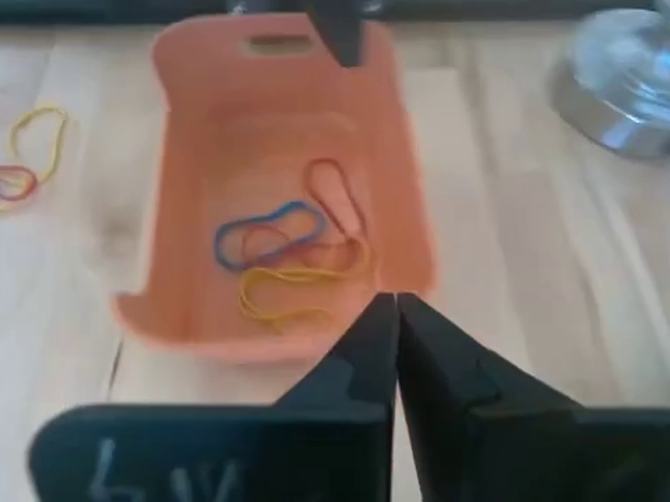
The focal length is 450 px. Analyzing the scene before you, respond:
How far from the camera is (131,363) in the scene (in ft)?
0.852

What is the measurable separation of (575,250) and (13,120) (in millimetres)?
411

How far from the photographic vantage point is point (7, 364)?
25.9 centimetres

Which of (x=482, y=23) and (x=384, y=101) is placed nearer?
(x=384, y=101)

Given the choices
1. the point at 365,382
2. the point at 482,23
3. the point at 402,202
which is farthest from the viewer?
the point at 482,23

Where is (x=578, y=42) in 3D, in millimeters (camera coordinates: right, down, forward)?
(188, -161, 342)

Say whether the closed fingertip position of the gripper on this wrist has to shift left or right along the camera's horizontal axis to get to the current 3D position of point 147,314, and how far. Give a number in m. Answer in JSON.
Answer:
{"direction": "left", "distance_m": 0.102}

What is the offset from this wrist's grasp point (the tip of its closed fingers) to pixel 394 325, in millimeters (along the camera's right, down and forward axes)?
(-2, -4, -18)

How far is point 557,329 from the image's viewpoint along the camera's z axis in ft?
0.892

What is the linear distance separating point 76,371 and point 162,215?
0.099 m

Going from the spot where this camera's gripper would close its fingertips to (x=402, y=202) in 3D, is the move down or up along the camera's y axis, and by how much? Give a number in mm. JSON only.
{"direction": "up", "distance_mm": 46}

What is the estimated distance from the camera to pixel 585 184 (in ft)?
1.056

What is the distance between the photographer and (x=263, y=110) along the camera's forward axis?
33.3 centimetres

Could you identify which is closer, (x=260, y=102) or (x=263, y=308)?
(x=263, y=308)

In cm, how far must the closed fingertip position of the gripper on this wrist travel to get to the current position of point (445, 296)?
18.1

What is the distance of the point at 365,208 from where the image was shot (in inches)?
12.13

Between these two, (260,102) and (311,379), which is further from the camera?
(260,102)

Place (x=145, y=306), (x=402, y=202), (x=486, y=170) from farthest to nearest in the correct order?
1. (x=486, y=170)
2. (x=402, y=202)
3. (x=145, y=306)

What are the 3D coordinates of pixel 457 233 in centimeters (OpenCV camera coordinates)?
(8.2, -1.2, 30.1)

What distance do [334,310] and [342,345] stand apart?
0.197m

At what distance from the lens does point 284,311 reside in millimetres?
274

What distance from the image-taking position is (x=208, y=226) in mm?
300

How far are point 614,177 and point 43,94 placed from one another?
43.4cm

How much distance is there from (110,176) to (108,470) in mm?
322

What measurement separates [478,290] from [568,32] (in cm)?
27.5

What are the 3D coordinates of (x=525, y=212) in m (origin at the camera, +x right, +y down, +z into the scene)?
(0.132, -0.027, 0.310)

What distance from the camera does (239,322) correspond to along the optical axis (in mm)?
270
